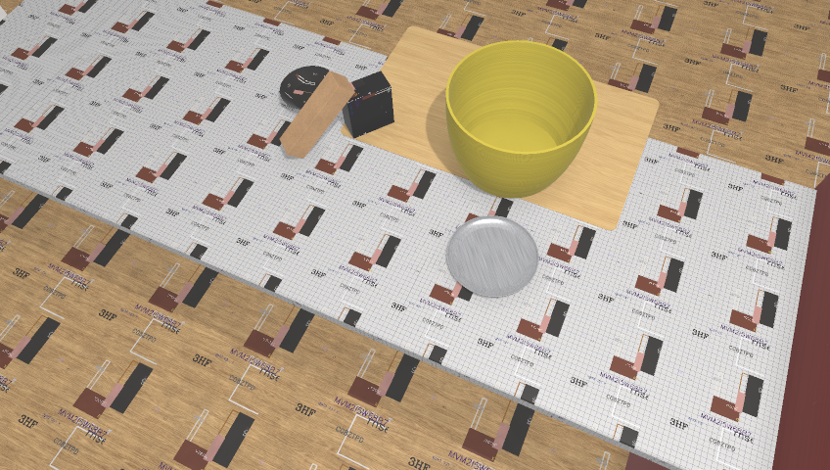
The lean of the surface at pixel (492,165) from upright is 3 degrees.
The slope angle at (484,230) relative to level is 2 degrees.
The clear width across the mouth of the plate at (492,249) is 16 centimetres.
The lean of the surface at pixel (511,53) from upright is 1 degree.
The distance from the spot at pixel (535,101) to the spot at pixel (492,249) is 32 centimetres.
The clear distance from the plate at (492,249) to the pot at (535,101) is 4 centimetres.
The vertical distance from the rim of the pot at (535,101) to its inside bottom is 17 centimetres.
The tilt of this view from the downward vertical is 30 degrees.
